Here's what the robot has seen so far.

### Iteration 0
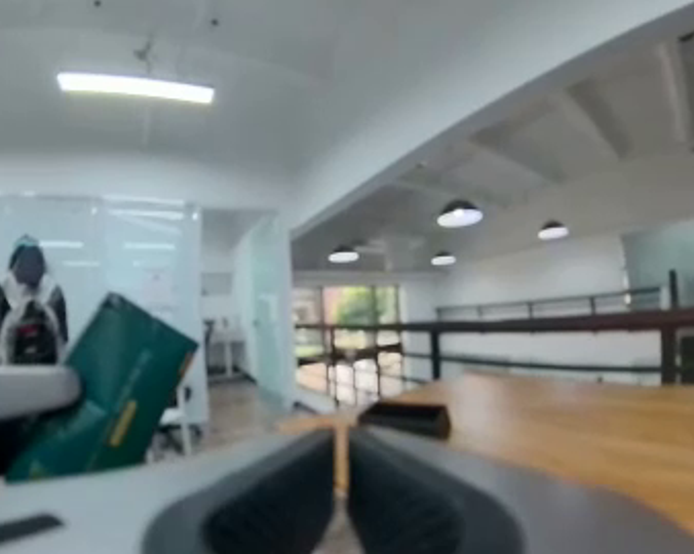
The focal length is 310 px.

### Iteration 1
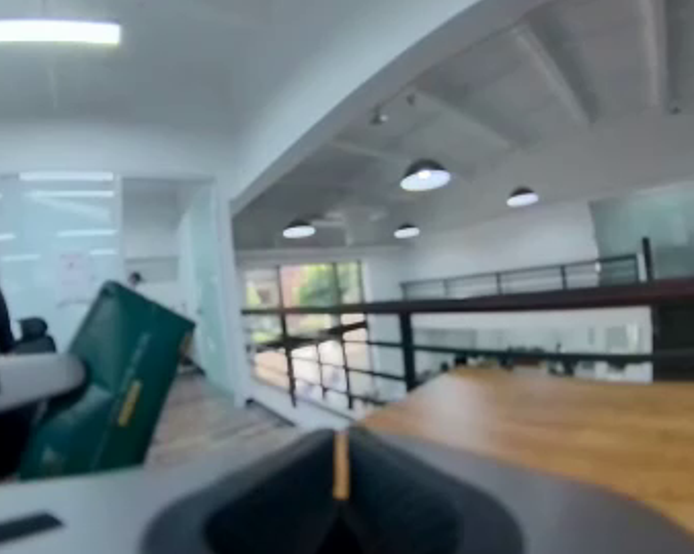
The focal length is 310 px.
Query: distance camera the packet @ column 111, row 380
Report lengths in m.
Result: Approximately 0.19 m
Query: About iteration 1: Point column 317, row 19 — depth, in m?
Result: Approximately 1.83 m
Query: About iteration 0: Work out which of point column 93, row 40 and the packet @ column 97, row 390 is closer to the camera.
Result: The packet @ column 97, row 390
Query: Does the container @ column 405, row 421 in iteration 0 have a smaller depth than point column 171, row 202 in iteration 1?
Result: Yes
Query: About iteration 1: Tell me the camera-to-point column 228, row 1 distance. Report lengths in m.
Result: Approximately 2.12 m
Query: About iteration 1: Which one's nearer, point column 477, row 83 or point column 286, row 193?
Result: Point column 477, row 83
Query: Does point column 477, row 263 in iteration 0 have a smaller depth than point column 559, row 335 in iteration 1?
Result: No
